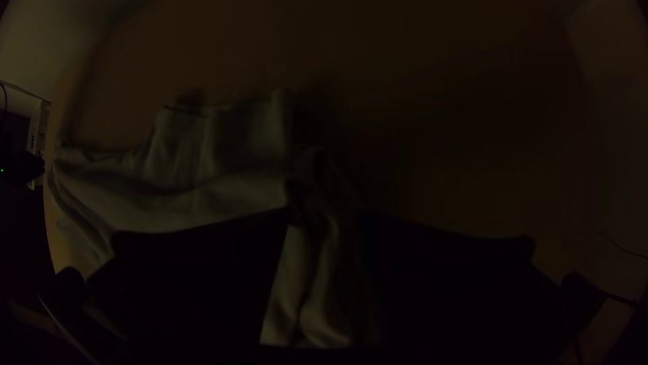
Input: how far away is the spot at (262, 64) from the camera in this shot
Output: Roughly 184mm from the viewpoint.
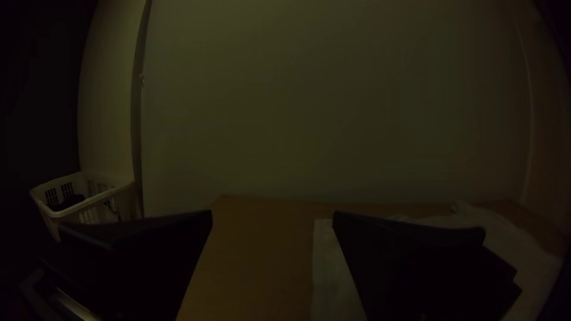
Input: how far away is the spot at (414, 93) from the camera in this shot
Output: Roughly 473mm from the viewpoint.
